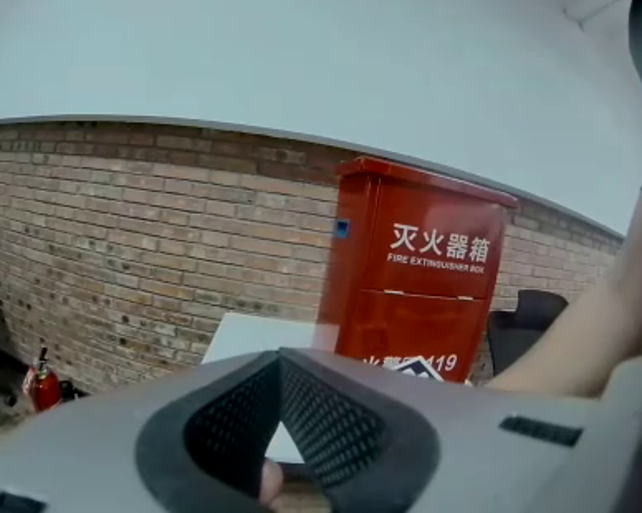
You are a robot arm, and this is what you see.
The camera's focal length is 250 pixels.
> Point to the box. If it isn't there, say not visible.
(424, 272)
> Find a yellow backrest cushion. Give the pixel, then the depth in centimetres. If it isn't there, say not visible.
not visible
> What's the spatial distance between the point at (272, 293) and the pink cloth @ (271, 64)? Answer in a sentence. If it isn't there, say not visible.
not visible
